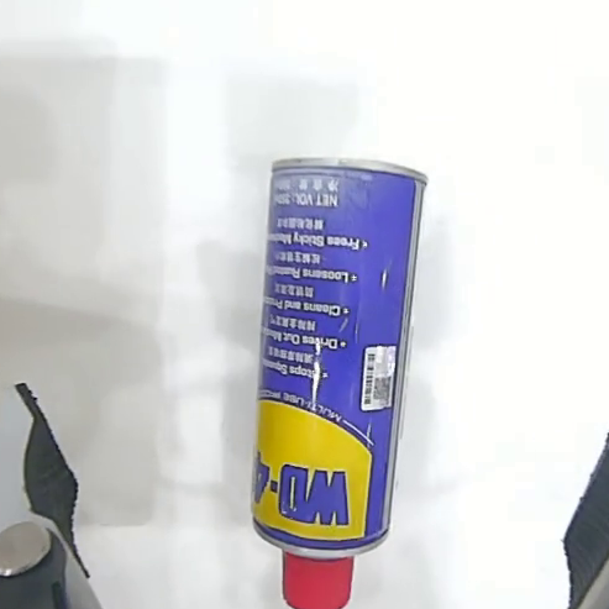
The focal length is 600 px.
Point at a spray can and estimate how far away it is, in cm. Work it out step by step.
Position in the image: (330, 365)
Opposite edges: (259, 380), (402, 395)
Apparent size = sqrt((402 - 259)^2 + (395 - 380)^2) = 144 px
True size: about 6.0 cm
Depth = focal length * true size / apparent size = 600 * 6.0 / 144 = 25.0 cm
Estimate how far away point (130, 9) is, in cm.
27.5
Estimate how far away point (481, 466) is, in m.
0.317
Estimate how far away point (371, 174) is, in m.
0.229
